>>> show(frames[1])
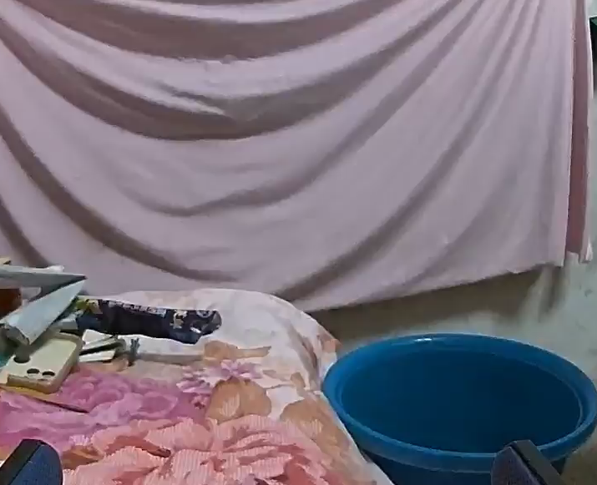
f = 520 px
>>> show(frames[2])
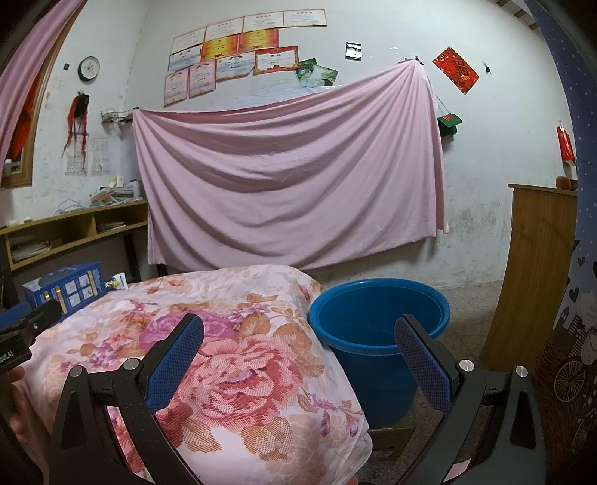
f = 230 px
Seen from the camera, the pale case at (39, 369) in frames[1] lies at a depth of 32 cm.
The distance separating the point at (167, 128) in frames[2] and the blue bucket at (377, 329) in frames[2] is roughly 149 cm.
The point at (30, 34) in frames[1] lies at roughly 115 cm from the camera.
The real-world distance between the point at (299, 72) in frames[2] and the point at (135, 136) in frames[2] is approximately 110 cm.
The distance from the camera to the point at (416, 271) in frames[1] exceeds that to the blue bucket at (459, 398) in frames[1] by 72 cm.
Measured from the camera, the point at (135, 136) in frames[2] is 109 cm away.
